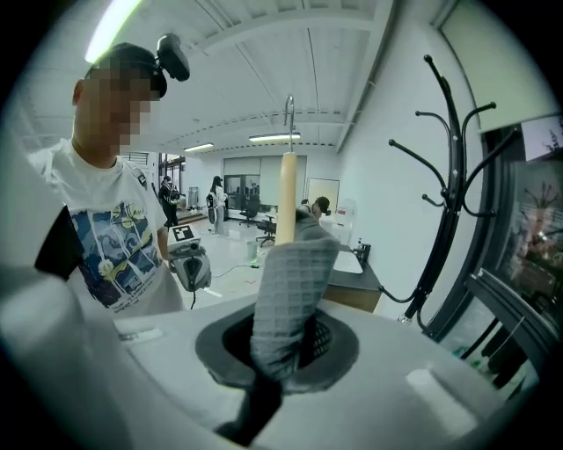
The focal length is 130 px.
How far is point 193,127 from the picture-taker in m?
2.568

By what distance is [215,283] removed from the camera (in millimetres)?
1745

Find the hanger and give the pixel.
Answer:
(287, 188)

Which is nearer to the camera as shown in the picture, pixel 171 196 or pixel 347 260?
pixel 347 260

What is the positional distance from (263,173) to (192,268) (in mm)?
4739

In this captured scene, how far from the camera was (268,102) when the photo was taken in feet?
6.012

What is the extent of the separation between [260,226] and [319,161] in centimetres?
282.5

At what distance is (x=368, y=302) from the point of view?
783mm

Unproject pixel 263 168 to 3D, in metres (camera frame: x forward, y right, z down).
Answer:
(4.539, -0.706, -2.004)

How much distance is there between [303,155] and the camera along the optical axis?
4.041m

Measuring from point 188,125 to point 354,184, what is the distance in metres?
3.932

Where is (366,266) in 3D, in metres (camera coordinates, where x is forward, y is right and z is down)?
(1.029, 0.731, 0.376)

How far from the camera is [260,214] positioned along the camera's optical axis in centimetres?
489.6

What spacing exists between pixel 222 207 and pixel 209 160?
2646 millimetres

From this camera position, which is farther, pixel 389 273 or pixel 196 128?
pixel 196 128

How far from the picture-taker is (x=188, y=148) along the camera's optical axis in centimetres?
336.6

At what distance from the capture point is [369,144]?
134.7 centimetres

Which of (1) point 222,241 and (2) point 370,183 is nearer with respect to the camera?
(2) point 370,183
